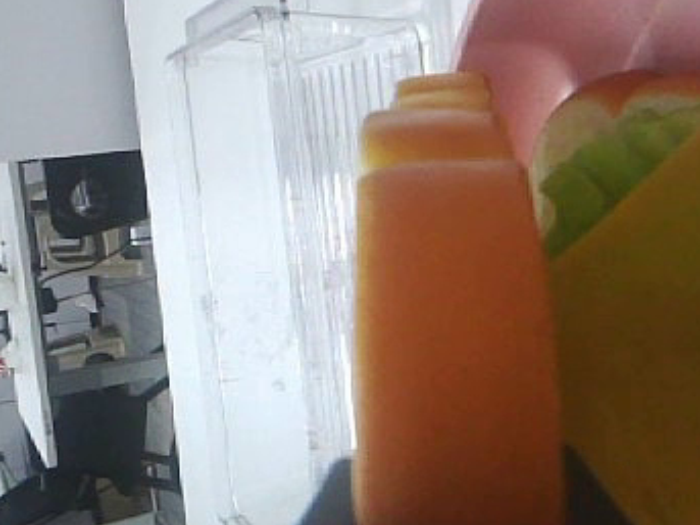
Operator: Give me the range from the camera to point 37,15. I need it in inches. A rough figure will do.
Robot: 28 inches.
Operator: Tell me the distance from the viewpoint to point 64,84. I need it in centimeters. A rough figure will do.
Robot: 73 centimeters.
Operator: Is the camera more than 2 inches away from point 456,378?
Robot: Yes.
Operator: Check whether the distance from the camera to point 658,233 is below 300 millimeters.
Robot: Yes.
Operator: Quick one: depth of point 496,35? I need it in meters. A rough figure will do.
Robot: 0.21 meters.
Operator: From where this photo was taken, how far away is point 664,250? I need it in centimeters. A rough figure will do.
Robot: 16 centimeters.
